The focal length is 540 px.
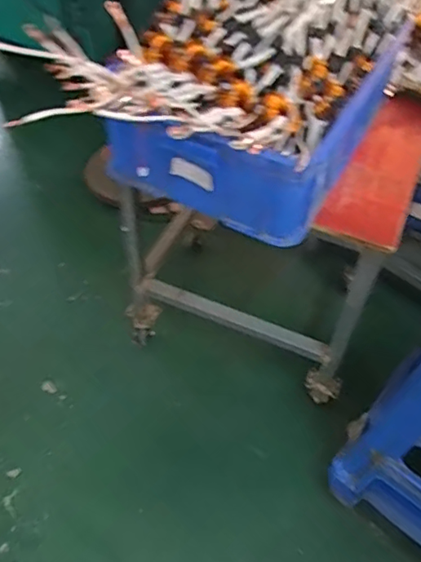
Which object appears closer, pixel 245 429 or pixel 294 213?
pixel 294 213

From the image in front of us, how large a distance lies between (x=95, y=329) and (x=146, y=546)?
69.4 centimetres

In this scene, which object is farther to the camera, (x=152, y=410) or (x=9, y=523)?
(x=152, y=410)

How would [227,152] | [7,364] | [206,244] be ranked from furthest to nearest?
[206,244] → [7,364] → [227,152]

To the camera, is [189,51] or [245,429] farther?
[245,429]

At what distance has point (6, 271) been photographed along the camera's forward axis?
193.3 cm

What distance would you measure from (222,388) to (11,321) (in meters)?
0.725

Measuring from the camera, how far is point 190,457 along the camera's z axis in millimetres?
1527

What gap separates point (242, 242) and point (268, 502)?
0.876 m

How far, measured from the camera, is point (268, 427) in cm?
159.6

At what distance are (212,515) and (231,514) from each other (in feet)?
0.164

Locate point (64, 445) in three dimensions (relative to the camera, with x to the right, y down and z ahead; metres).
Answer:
(-0.402, 0.454, 1.543)

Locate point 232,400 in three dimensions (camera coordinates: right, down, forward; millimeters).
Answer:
(69, 357, 1647)

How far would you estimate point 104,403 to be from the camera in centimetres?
163.1

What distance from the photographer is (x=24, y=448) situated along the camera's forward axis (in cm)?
152.8

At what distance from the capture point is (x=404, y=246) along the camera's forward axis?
6.537ft

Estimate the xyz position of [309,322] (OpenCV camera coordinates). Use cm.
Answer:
(34.8, 14.5, 190.0)

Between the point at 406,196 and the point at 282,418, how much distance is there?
79.2 centimetres

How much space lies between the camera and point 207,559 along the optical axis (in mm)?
1334

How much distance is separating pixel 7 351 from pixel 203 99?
43.87 inches

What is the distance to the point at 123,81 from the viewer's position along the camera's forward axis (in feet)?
2.847

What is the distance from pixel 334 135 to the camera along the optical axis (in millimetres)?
899

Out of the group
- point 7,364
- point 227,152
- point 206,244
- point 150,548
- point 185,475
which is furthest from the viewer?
point 206,244
